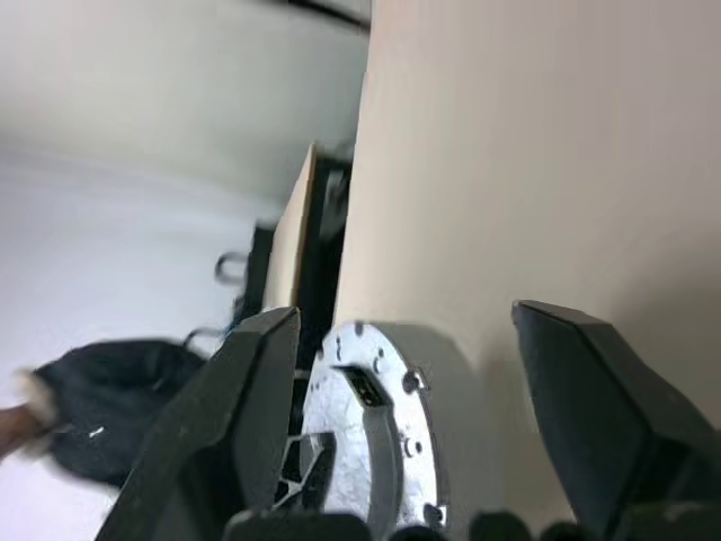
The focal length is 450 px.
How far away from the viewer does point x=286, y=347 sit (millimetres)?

90 mm

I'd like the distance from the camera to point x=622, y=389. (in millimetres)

68 mm

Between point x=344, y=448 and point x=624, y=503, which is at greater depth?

point x=344, y=448

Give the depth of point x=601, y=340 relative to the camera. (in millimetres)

75 mm

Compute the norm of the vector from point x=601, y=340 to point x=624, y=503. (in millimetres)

25 mm

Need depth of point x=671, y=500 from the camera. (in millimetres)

64 mm

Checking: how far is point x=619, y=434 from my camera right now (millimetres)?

69 mm

